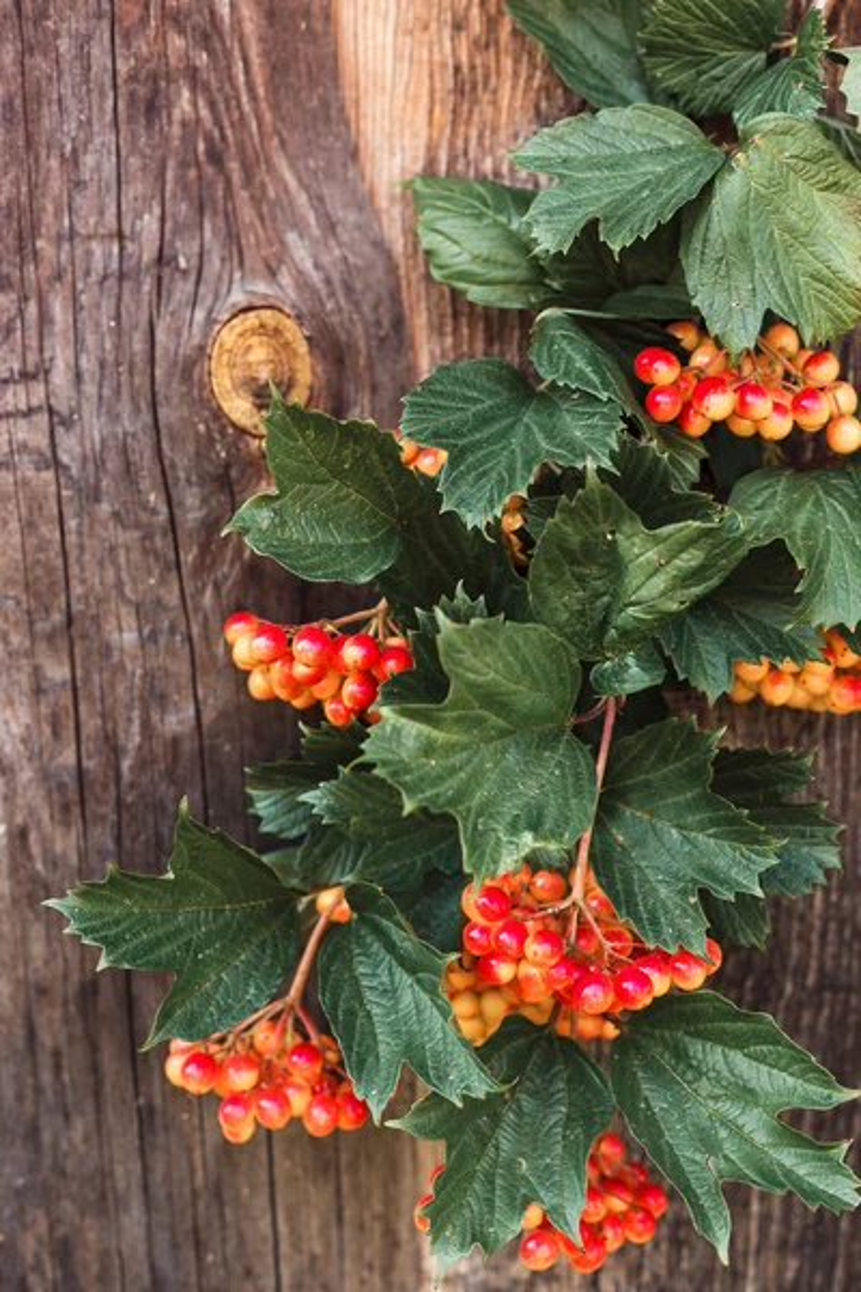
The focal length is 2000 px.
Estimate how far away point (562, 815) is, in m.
0.513
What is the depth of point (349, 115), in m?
0.589
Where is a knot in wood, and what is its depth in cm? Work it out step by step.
Pixel: (259, 364)
Edges: (235, 425), (278, 311)
Span in the image = sqrt((278 - 235)^2 + (425 - 311)^2) = 122 px
Real span ≈ 3.6 cm
Depth = focal length * real span / span in the image = 2000 * 3.6 / 122 = 59.0 cm
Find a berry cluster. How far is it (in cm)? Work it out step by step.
Pixel: (558, 959)
Edges: (463, 950), (713, 972)
Span in the image = sqrt((713 - 463)^2 + (972 - 950)^2) = 251 px
Real span ≈ 6.8 cm
Depth = focal length * real span / span in the image = 2000 * 6.8 / 251 = 54.2 cm
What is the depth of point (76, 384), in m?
0.589
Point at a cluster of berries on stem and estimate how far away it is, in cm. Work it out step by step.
Pixel: (601, 1213)
Edges: (422, 1232), (666, 1194)
Span in the image = sqrt((666 - 422)^2 + (1232 - 1194)^2) = 247 px
Real span ≈ 7.4 cm
Depth = focal length * real span / span in the image = 2000 * 7.4 / 247 = 59.9 cm
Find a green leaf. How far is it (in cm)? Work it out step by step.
Pixel: (493, 743)
Edges: (483, 621), (506, 868)
Span in the image = sqrt((506 - 483)^2 + (868 - 621)^2) = 248 px
Real span ≈ 6.3 cm
Depth = focal length * real span / span in the image = 2000 * 6.3 / 248 = 50.8 cm
